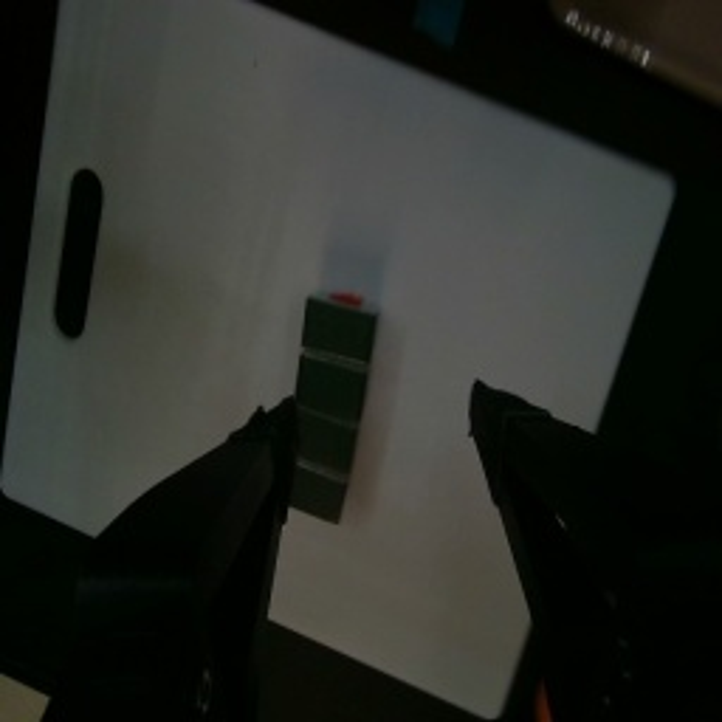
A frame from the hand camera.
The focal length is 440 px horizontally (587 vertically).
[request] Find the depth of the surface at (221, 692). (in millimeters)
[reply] 84 mm
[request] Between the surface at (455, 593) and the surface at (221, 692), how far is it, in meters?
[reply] 0.221 m
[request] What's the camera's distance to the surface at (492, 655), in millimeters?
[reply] 280 mm
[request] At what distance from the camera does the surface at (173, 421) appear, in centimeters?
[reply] 28.5 cm
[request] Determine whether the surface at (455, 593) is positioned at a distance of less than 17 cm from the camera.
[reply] nope
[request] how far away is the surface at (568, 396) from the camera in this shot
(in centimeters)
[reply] 25.6 cm
